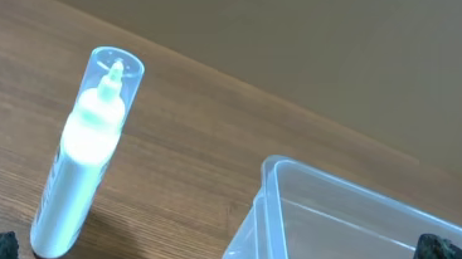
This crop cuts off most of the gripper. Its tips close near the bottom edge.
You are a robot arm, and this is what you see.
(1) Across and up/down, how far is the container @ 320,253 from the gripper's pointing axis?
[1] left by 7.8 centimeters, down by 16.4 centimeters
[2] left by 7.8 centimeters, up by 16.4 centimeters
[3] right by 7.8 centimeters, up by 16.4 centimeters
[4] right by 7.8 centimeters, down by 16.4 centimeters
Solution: 4
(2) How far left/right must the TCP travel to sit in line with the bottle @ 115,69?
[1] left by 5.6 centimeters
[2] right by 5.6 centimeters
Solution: 1
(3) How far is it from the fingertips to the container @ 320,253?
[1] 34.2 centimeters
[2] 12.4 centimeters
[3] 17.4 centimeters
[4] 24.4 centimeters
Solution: 4
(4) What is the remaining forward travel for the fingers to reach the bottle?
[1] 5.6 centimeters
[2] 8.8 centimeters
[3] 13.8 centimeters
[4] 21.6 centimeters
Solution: 3
